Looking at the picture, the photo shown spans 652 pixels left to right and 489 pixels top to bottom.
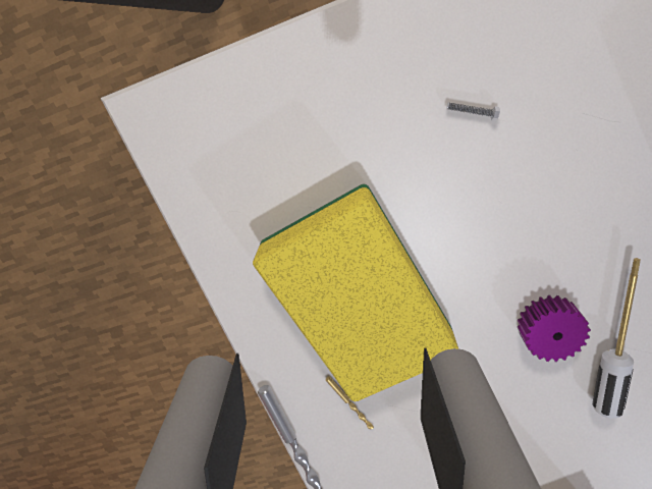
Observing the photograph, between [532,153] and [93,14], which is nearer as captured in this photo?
[532,153]

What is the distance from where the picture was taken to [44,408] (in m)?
1.538

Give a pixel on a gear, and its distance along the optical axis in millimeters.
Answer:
(553, 328), 291 millimeters

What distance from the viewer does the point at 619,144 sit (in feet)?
0.862

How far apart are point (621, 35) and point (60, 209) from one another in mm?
1313

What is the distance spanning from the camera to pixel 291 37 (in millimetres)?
249

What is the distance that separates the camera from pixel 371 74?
254 millimetres

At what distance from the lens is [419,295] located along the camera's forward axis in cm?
27.2

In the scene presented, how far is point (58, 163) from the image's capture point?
1.214 meters

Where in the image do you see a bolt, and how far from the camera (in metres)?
[475,110], 0.255 metres

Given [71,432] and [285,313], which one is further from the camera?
[71,432]

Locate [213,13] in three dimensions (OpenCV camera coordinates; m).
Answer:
(-0.242, -0.497, 1.062)

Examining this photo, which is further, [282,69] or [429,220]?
[429,220]

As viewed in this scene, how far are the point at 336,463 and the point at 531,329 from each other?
175 mm

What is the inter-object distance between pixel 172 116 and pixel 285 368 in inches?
6.89

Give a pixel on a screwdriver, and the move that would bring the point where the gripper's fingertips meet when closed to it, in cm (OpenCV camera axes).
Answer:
(616, 363), offset (17.5, 3.6, 17.5)

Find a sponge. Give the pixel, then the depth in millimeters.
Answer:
(355, 293), 274 millimeters

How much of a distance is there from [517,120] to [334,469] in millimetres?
273

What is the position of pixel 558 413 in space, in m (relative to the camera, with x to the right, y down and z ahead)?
(0.159, 0.115, 0.337)

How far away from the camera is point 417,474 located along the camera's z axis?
1.202 feet

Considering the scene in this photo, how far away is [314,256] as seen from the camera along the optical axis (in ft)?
0.871
